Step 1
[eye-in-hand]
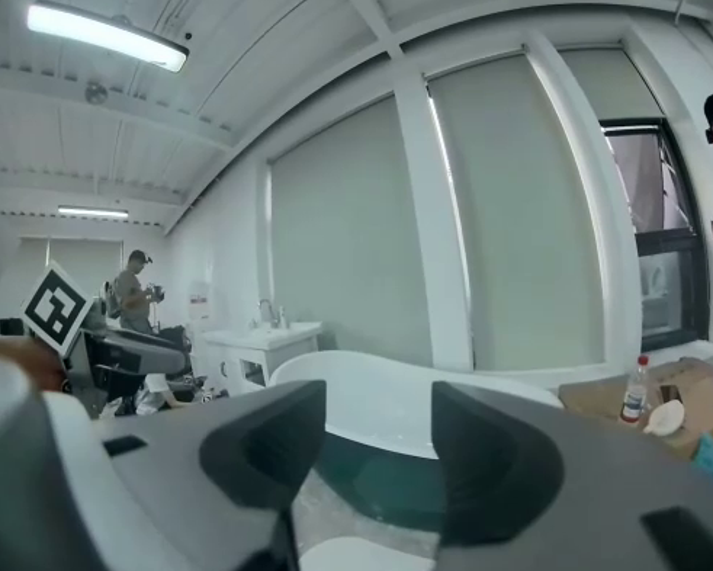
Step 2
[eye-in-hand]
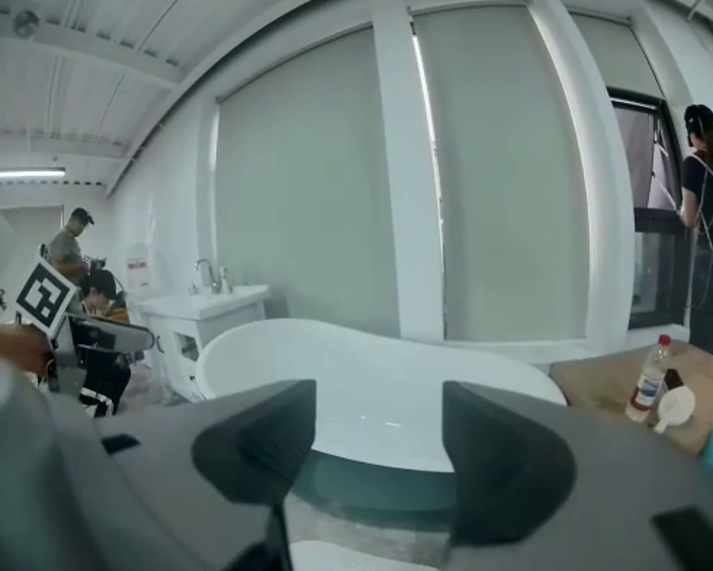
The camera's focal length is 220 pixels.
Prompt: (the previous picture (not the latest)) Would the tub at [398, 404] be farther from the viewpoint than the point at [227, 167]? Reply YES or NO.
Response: NO

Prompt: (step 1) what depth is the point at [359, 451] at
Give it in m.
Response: 0.64

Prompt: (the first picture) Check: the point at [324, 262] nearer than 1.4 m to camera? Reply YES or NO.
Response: NO

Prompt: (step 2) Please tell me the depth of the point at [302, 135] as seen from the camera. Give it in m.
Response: 1.28

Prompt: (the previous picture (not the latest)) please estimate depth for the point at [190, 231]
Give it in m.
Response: 3.49

